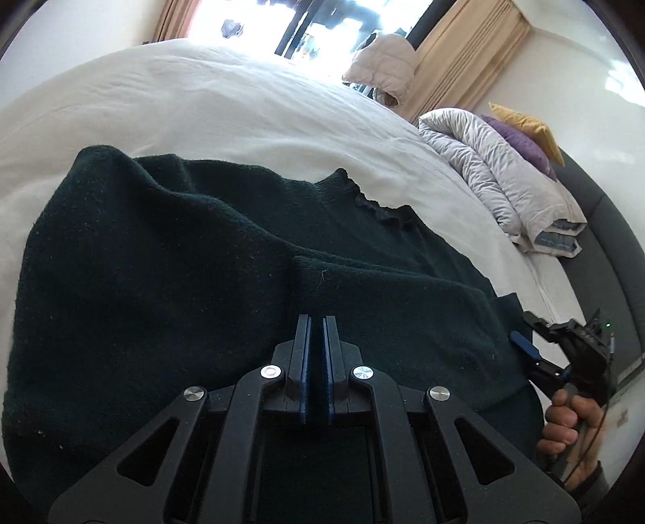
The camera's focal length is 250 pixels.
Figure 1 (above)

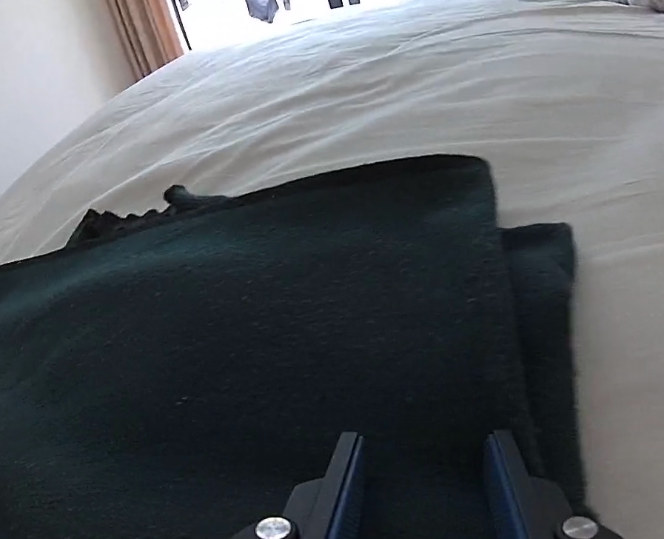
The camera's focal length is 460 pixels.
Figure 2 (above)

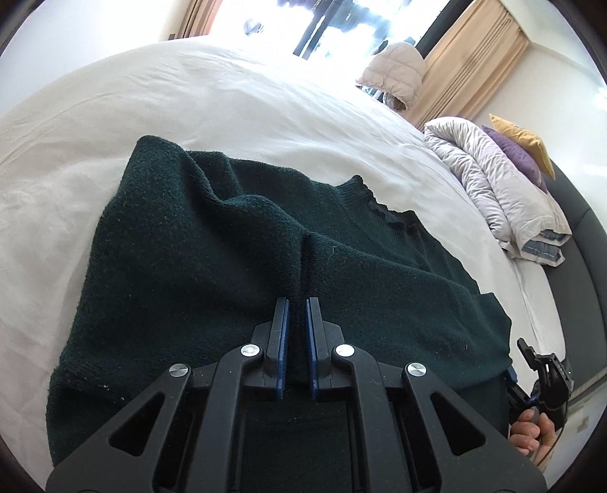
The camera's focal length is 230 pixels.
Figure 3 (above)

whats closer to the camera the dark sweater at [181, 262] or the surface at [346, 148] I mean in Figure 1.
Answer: dark sweater at [181, 262]
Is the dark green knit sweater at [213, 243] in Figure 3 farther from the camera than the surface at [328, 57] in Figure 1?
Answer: Nope
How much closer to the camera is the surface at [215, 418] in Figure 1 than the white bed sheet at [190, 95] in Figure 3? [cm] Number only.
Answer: 20.9
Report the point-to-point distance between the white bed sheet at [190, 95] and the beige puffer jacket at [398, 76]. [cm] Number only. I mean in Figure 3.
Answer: 207.9
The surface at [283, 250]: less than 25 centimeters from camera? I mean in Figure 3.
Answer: Yep
